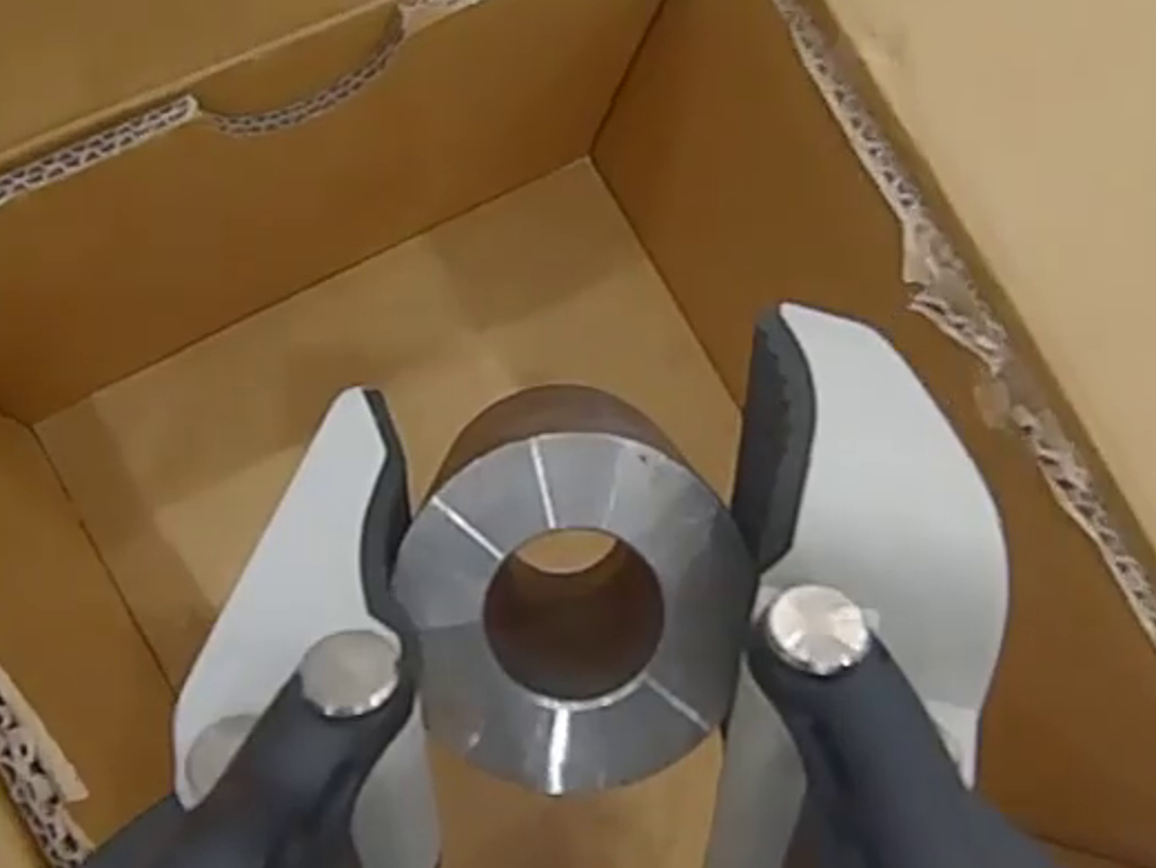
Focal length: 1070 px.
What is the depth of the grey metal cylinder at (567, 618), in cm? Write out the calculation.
True size ≈ 4.0 cm
Opposite edges: (486, 769), (664, 441)
Apparent size = sqrt((664 - 486)^2 + (769 - 441)^2) = 373 px
Depth = focal length * true size / apparent size = 1070 * 4.0 / 373 = 11.5 cm
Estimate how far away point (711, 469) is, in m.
0.393
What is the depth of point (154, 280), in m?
0.303
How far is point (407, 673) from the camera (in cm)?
9.1
